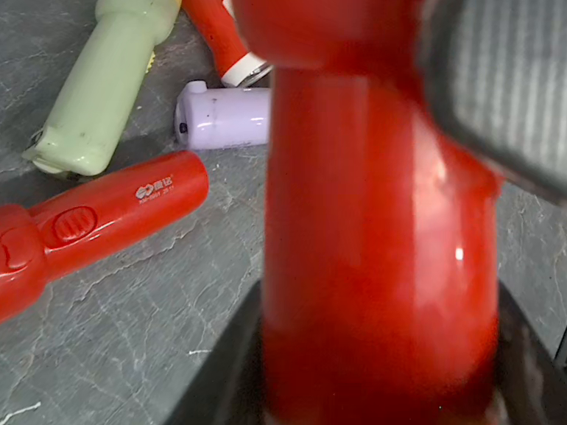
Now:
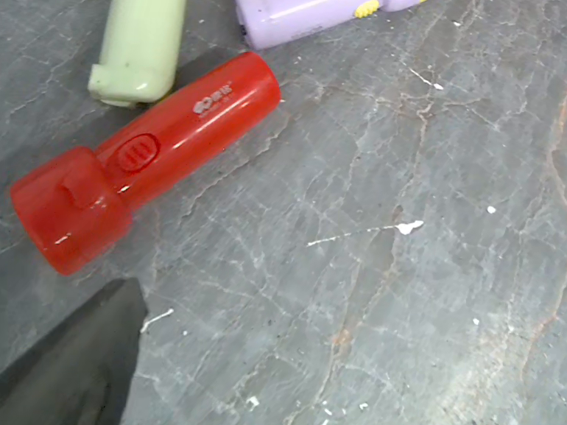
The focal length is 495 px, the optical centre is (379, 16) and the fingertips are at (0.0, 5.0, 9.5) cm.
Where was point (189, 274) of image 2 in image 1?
[67, 366]
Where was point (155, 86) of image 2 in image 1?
[97, 161]
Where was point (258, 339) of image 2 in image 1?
out of view
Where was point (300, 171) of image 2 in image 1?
[196, 277]
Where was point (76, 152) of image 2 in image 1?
[13, 209]
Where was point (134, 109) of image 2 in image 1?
[64, 178]
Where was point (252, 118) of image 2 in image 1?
[177, 214]
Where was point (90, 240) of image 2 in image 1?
[4, 305]
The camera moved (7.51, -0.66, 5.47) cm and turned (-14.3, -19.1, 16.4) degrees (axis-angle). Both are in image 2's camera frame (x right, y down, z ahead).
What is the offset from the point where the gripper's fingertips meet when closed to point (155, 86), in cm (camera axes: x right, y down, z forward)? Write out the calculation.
Same point in image 1: (97, 161)
Lens distortion: small
With the camera's turn undone = (97, 161) rotated by (14.3, 19.1, -16.4) degrees = (320, 66)
Disparity in x = 320 − 155 = 165 px
Pixels from centre = 320 − 379 = -59 px
Depth = (focal length × move right − pixels from centre × move ahead) ÷ disparity = (495 × 7.51 − (-59) × 5.47) ÷ 165 = (3717.45 − (-322.73)) ÷ 165 = 4040.18 ÷ 165 = 24.5 cm
Right of the camera ≈ -11.1 cm
Down from the camera ≈ 3.2 cm
From the fingertips = (right, down, depth) − fingertips = (-11.1, 3.2, 24.5) − (0.0, 5.0, 9.5) = (-11.1, -1.8, 15.0) cm
Between the fingers? no
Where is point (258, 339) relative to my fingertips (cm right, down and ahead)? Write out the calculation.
Same point in image 1: out of view, so can't triangulate
Depth ≈ 24.3 cm
Right of the camera ≈ -6.0 cm
Down from the camera ≈ 14.8 cm
From the fingertips = (right, down, depth) − fingertips = (-6.0, 14.8, 24.3) − (0.0, 5.0, 9.5) = (-6.0, 9.8, 14.8) cm
Between the fingers? no
